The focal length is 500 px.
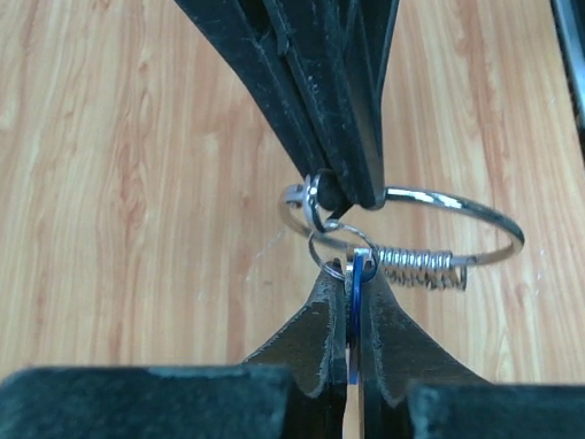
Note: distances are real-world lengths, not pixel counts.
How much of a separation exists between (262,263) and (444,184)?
15.2 cm

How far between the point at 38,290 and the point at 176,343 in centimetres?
14.0

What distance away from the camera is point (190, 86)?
466 mm

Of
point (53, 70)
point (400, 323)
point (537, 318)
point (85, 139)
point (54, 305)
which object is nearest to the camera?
point (400, 323)

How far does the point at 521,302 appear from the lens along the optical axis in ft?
1.058

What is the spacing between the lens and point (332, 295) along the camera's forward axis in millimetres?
114

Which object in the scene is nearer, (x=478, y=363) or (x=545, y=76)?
(x=478, y=363)

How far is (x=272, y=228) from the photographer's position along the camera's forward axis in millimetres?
398

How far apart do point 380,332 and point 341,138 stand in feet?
0.134

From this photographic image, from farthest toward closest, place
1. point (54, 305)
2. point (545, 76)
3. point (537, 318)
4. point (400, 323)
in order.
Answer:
point (54, 305)
point (545, 76)
point (537, 318)
point (400, 323)

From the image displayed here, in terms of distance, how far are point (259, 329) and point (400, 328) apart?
0.958 feet

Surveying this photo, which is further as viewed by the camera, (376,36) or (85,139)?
(85,139)

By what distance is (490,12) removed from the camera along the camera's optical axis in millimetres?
395

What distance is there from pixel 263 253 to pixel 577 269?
229 millimetres

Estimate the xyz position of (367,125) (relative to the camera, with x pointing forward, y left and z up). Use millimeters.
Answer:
(110, -17, 21)

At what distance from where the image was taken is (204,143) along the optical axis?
1.451 ft

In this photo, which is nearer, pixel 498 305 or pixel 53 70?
pixel 498 305

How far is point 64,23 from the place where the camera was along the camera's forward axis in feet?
1.776

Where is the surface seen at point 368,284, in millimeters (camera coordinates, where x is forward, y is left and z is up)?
(122, -19, -16)

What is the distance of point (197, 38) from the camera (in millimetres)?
481

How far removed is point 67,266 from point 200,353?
148 millimetres

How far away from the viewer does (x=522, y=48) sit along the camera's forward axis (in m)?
0.376

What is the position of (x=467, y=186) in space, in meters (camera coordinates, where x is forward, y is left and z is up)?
(0.359, -0.131, 0.024)
